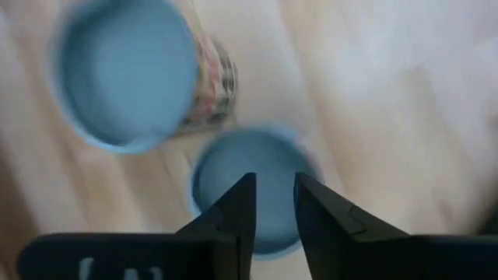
tool tip to the blue can seen at (x=274, y=180) (cm) = 3.9
